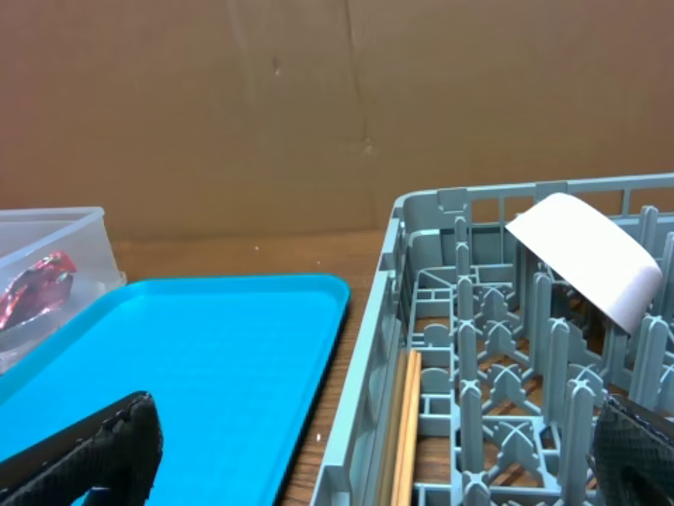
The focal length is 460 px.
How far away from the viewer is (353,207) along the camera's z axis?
63.7cm

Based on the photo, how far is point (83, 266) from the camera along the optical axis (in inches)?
21.54

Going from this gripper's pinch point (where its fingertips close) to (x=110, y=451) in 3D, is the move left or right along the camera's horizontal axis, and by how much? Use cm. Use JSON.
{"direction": "left", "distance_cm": 4.7}

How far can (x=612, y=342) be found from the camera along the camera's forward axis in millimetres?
301

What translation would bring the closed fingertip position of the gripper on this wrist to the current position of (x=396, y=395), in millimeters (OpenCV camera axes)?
(33, 61, 208)

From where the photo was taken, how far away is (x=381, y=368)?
28.0 cm

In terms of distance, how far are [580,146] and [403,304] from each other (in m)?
0.319

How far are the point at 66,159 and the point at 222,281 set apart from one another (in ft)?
1.250

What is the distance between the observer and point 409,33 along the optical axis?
518mm

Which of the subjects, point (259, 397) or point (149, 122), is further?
point (149, 122)

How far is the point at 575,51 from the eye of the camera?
480mm

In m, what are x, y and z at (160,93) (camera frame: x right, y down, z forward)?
(-0.237, -0.216, 0.636)

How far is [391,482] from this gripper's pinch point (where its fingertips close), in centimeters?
17.9

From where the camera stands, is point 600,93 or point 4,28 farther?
point 4,28

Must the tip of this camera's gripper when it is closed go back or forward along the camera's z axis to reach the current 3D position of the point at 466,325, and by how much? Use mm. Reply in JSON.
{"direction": "forward", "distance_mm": 168}

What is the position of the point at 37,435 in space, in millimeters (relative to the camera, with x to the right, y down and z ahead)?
(-239, 146, 383)

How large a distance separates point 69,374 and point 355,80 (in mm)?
441

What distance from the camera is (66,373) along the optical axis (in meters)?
0.454

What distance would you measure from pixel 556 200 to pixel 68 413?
43.1cm

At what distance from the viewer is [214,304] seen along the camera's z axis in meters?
0.527

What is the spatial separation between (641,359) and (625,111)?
0.363 metres

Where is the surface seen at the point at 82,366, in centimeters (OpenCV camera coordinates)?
(-24.6, 11.0, 46.2)

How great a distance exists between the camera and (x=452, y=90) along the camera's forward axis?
1.750 feet

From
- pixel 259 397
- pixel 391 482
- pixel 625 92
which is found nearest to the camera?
pixel 391 482

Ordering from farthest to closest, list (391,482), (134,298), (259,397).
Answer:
(134,298) > (259,397) > (391,482)

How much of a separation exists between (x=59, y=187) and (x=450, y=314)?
661 millimetres

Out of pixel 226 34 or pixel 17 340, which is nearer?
pixel 17 340
